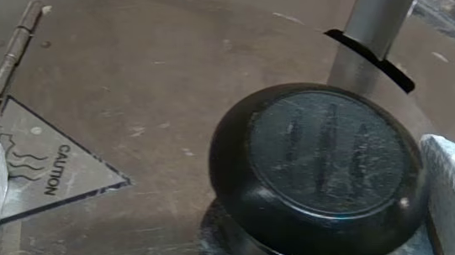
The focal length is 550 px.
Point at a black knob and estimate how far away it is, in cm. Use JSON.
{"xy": [316, 163], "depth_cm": 10.6}
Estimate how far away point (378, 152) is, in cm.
10.8
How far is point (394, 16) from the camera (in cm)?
14.8
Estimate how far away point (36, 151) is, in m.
0.136
